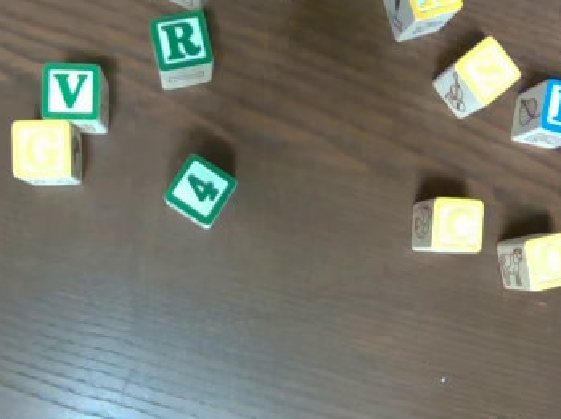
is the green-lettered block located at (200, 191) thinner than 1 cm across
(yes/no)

no

